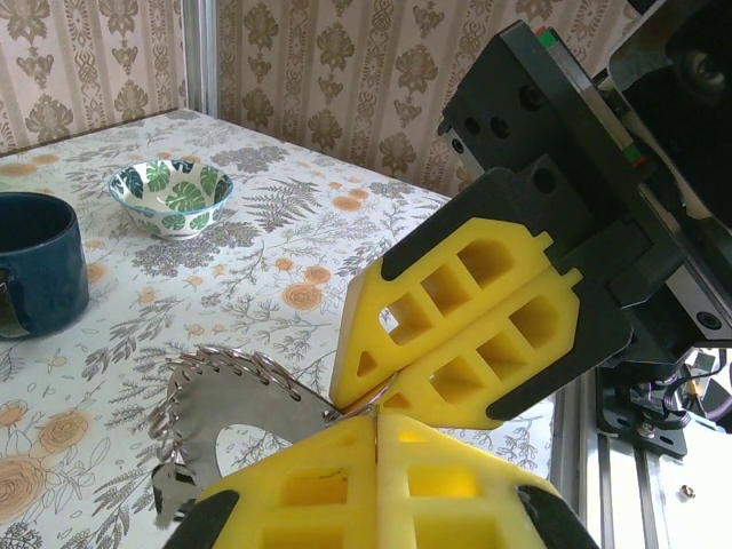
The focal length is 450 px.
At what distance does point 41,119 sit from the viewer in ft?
1.980

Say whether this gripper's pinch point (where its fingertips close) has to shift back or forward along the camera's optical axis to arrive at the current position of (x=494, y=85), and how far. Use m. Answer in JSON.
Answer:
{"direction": "forward", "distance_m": 0.018}

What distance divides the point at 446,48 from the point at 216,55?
0.426m

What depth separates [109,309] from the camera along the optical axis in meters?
0.385

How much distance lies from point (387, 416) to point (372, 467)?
0.018 meters

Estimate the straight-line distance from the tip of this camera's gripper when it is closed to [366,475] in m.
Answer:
0.026

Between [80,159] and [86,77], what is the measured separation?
0.144 metres

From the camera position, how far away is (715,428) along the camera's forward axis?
15.87 inches

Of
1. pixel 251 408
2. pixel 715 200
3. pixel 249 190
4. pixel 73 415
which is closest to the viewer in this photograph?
pixel 715 200

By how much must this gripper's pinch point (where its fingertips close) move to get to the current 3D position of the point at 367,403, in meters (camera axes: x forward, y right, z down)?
(0.014, -0.002, -0.003)

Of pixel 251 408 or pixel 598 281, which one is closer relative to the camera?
pixel 598 281

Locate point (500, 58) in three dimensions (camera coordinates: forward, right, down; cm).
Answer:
(10.5, 3.1, -5.1)

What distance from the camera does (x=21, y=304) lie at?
315mm

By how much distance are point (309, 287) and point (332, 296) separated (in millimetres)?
26

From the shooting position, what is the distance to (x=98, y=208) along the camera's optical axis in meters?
0.505

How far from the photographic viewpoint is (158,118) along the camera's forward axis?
75.1 cm

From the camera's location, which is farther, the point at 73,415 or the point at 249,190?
the point at 249,190

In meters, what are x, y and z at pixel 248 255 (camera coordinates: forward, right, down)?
(0.484, -0.132, -0.021)

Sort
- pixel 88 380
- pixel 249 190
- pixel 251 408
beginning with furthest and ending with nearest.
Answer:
pixel 249 190 → pixel 88 380 → pixel 251 408

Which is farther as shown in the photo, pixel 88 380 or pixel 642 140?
pixel 88 380

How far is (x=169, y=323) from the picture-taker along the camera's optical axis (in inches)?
15.14

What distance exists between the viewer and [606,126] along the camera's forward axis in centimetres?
10.7

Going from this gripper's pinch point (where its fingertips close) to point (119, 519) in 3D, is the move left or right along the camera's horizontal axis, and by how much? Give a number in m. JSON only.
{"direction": "left", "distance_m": 0.147}

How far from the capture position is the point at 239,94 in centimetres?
82.7

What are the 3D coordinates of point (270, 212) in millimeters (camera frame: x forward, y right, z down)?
(568, -127, -80)

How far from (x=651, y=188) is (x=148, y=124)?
78.7cm

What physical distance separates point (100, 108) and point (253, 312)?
49.6cm
